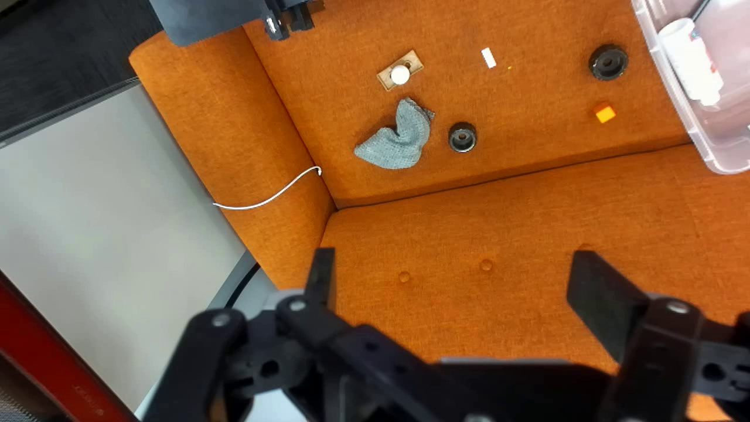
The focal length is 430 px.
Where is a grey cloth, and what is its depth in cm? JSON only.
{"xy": [401, 137], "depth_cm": 91.5}
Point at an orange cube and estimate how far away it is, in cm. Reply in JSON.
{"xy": [604, 112], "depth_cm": 84.8}
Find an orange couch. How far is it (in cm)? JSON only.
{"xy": [469, 316], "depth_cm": 82.5}
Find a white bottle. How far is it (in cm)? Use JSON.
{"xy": [691, 62], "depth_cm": 75.1}
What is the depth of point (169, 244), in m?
0.945
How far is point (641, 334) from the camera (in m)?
0.097
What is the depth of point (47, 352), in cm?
43.1
